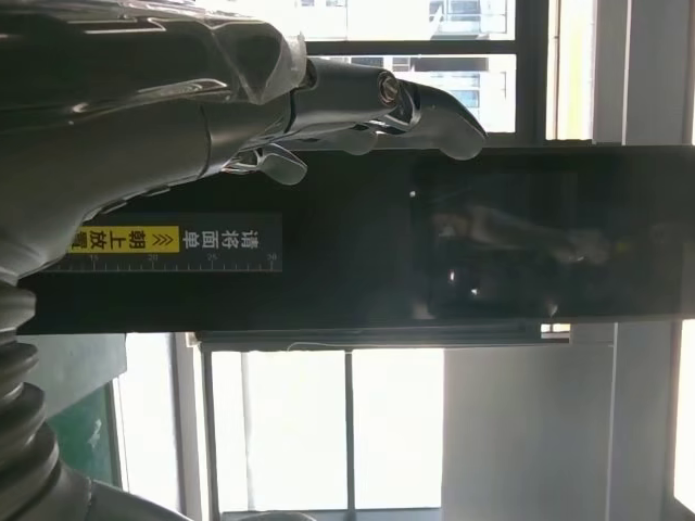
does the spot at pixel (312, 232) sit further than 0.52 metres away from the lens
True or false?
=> false
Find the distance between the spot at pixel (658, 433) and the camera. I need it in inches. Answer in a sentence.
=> The spot at pixel (658, 433) is at a depth of 86.2 inches.
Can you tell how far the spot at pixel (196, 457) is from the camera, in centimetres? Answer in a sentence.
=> The distance between the lens and the spot at pixel (196, 457) is 248.6 centimetres.
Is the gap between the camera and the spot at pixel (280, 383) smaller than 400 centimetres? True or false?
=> true
